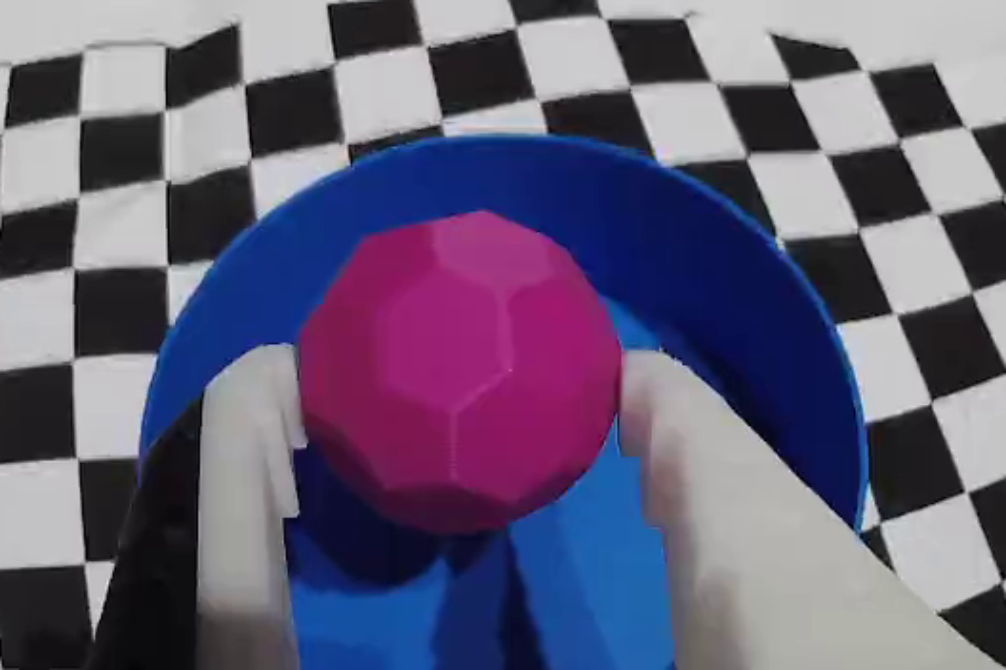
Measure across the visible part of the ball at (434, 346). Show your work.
True size ≈ 3.6 cm
Edge pixels: (349, 261), (572, 483)
Apparent size = √((572 − 349)² + (483 − 261)²) = 315 px
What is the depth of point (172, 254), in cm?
19.8
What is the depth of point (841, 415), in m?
0.137
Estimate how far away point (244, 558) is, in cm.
8.4
